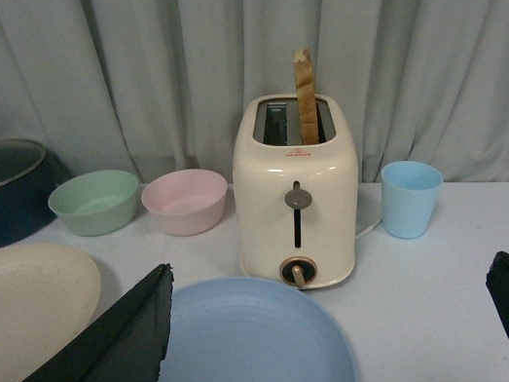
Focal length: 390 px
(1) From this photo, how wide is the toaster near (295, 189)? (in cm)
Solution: 12 cm.
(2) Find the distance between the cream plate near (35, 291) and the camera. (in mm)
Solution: 429 mm.
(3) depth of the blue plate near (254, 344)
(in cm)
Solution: 37 cm.
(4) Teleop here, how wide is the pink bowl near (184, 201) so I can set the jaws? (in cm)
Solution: 11 cm.
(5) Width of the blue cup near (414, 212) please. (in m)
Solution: 0.07 m.
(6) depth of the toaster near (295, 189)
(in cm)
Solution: 35 cm.
